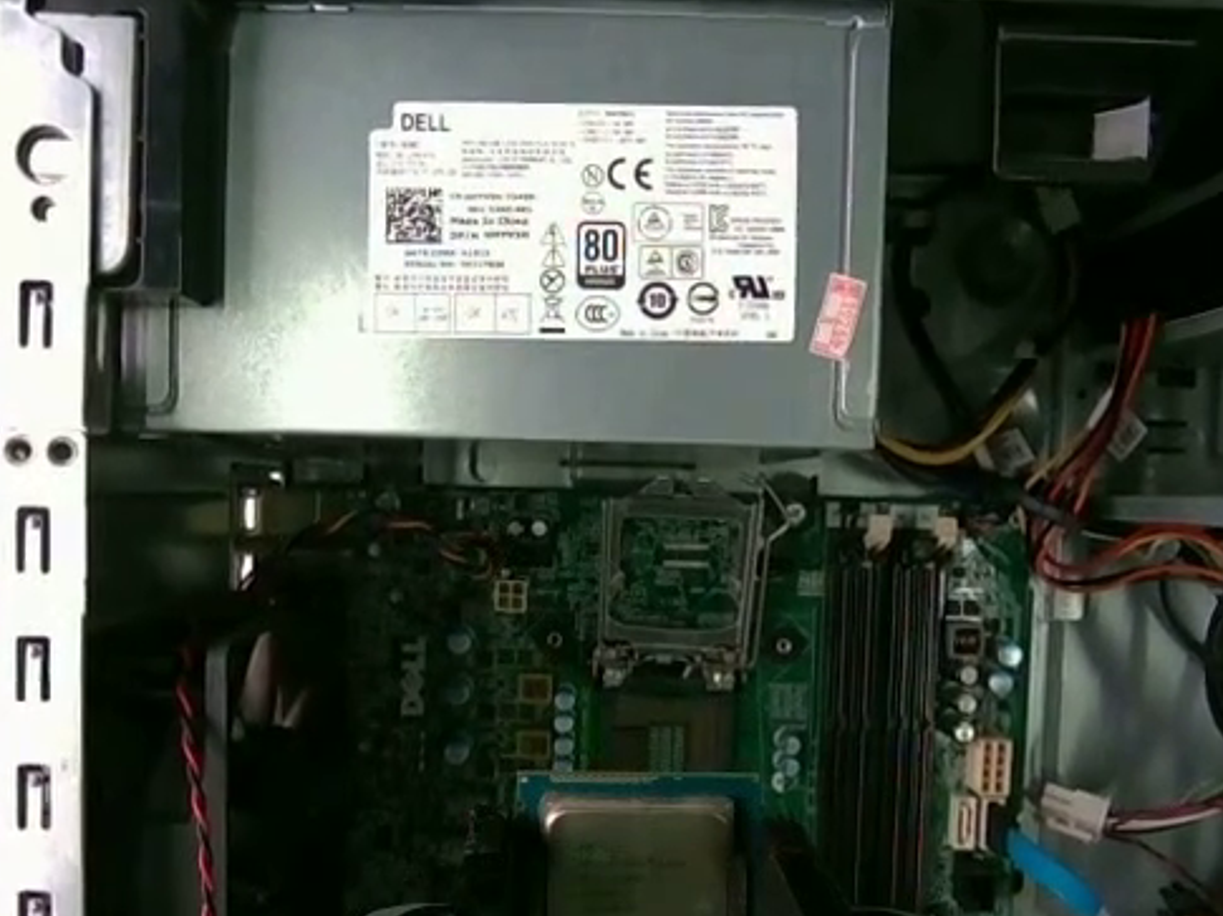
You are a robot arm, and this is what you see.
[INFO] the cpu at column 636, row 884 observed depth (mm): 155
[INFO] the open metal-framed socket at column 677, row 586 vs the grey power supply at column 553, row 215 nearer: grey power supply
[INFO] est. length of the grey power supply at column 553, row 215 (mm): 119
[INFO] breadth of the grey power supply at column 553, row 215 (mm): 77
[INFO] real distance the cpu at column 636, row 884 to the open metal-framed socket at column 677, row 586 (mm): 176
